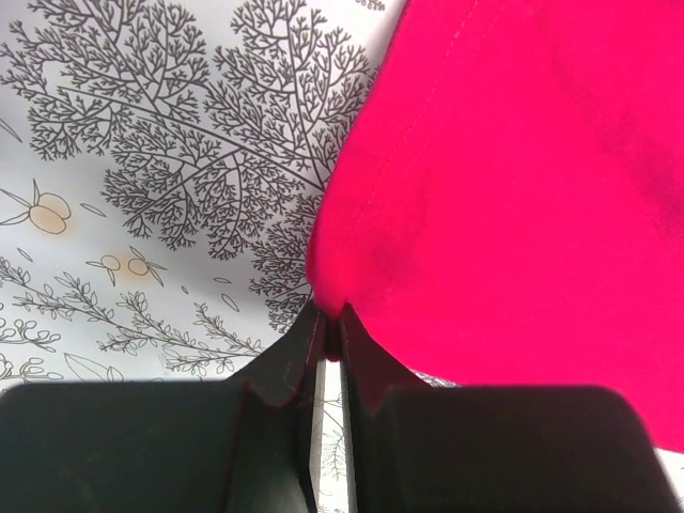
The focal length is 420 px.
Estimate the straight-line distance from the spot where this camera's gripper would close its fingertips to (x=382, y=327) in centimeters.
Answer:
2.0

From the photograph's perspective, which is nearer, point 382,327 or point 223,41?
point 223,41

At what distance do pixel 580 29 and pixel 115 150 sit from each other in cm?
12.7

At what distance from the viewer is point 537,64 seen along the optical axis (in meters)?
0.106

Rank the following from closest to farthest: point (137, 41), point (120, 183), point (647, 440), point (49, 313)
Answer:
point (647, 440) → point (137, 41) → point (120, 183) → point (49, 313)

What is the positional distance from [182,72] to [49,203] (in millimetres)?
61

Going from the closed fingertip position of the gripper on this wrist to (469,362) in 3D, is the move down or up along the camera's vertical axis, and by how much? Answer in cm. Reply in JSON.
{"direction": "down", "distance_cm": 2.1}

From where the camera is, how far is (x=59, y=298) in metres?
0.148

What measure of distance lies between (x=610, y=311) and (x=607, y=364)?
0.093ft

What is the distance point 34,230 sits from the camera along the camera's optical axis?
0.436 feet

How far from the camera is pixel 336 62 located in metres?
0.108

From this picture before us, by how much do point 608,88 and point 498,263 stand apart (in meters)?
0.057

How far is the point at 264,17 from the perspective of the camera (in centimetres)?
10.2

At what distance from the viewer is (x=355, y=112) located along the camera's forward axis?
0.115m

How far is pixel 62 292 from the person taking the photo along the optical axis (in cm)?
14.6

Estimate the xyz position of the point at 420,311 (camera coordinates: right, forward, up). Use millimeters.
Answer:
(31, 148, -18)

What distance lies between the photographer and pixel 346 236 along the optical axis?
0.436 feet

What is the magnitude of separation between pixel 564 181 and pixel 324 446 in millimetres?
150

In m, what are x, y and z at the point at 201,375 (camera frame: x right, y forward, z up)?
(-0.053, 0.169, -0.047)

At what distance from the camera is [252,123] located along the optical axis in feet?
0.381

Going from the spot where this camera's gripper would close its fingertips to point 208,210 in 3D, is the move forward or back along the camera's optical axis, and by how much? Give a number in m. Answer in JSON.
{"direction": "back", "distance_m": 0.019}

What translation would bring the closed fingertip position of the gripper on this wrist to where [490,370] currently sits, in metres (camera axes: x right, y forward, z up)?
(0.063, 0.014, -0.025)

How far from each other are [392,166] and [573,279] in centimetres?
7.5

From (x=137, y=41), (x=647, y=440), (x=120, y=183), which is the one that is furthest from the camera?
(x=120, y=183)

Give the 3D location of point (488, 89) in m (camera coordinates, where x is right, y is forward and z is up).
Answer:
(0.041, 0.109, 0.045)
